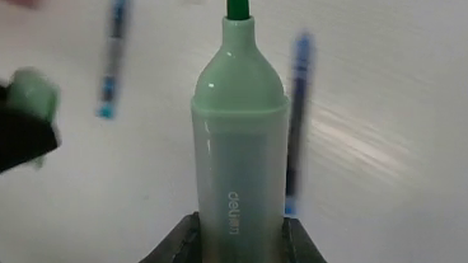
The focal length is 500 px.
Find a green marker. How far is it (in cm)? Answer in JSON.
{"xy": [240, 104], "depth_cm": 11.6}
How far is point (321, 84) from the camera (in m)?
0.31
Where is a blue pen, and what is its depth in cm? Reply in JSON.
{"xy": [121, 5], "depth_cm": 37.9}
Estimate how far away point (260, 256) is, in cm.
13.8
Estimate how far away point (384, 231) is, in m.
0.29
